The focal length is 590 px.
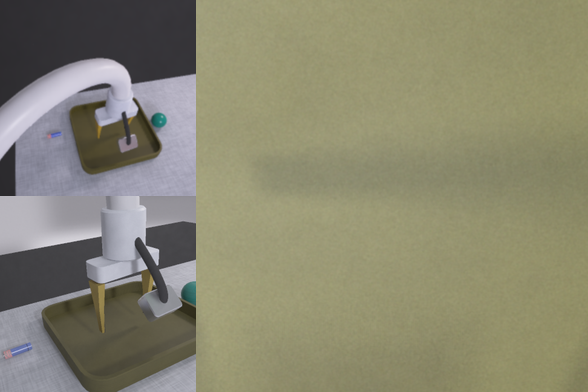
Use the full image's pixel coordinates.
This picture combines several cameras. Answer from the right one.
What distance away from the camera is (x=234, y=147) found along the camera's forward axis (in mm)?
116

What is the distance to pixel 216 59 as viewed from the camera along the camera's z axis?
10.3 cm

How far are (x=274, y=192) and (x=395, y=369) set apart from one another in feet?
0.245

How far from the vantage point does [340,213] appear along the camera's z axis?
128 millimetres

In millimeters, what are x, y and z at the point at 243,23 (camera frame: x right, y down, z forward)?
(-25, -29, 98)

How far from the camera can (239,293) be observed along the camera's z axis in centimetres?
14.9

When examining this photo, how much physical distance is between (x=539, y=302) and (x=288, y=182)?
71mm

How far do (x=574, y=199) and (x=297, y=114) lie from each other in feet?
0.198

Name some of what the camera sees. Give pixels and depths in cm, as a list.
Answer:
- tray (411, 188): 12.2 cm

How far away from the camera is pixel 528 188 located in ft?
0.398

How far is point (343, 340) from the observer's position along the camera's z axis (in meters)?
0.162

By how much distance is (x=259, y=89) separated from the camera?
10.7cm

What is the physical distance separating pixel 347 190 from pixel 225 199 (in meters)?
0.027

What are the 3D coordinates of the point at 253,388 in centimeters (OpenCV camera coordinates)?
(-4.2, 5.9, 18.1)

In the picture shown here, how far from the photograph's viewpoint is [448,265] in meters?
0.139
